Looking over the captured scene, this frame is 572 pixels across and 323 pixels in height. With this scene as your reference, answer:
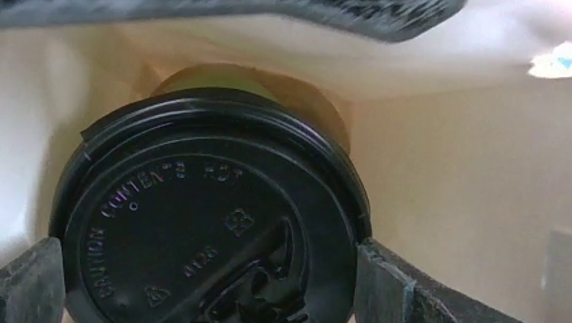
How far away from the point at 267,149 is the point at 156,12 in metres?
0.083

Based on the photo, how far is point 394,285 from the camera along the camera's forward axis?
0.115m

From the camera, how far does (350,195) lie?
14.7cm

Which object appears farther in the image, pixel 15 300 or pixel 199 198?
pixel 199 198

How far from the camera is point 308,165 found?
0.471 ft

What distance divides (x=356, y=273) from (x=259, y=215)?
0.095 ft

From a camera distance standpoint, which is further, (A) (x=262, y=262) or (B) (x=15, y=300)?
(A) (x=262, y=262)

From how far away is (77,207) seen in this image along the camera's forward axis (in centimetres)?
13.6

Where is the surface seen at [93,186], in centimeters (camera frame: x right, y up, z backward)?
(-4.7, -0.6, -13.5)

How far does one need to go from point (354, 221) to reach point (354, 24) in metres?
0.077

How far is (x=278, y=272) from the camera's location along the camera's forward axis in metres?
0.150

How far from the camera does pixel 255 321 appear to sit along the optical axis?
152 mm

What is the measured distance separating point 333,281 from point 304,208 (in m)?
0.021

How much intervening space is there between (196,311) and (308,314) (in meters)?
0.030

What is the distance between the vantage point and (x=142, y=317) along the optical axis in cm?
14.8

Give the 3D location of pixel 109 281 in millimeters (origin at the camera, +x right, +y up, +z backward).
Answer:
(-47, -32, -144)

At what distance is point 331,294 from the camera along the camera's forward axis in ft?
0.491

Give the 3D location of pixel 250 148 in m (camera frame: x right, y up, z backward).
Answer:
(-0.009, 0.003, -0.139)

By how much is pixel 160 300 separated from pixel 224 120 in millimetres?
51

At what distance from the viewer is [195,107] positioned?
138 mm
